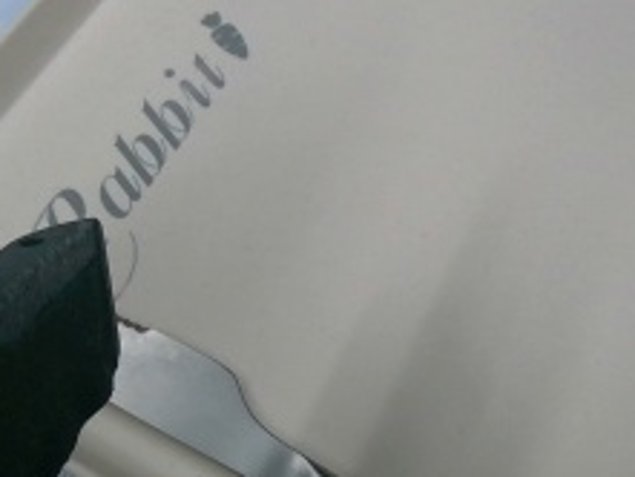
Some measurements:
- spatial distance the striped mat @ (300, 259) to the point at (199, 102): Not in the image.
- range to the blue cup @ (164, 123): Not in frame.
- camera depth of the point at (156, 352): 16 centimetres.
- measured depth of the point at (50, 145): 18 centimetres.
